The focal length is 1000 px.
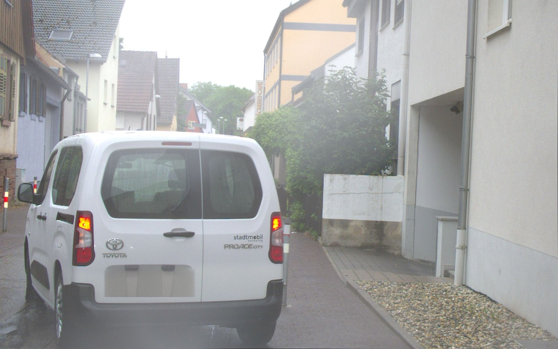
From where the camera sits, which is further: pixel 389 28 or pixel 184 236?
pixel 389 28

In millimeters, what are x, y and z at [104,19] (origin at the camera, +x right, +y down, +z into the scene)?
(-9702, -8441, 55973)

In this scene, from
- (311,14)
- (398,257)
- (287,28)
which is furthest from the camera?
(287,28)

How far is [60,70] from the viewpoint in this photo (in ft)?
114

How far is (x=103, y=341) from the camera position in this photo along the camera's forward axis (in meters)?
7.34

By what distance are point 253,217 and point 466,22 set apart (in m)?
7.22

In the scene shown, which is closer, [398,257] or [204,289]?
[204,289]

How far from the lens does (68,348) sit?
7.30 m

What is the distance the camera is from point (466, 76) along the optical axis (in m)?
13.8

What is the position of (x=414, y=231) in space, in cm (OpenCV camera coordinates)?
(253, 110, 1837)

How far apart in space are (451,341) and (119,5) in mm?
51577

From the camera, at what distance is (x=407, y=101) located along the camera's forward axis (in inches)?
797

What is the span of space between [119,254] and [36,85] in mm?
25460

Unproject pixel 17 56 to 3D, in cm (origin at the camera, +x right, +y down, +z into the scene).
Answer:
(-661, -289, 2531)

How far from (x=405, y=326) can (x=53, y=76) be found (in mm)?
28592

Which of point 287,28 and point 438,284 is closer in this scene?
point 438,284

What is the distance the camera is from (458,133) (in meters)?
18.3

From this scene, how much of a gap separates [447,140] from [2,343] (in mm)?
11620

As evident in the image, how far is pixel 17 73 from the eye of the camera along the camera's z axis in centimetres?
2553

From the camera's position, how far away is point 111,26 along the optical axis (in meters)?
55.2

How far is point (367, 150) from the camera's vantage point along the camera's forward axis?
18957mm

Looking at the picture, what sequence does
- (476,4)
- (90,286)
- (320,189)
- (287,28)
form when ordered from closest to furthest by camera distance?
(90,286) < (476,4) < (320,189) < (287,28)

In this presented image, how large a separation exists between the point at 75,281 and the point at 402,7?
15375mm
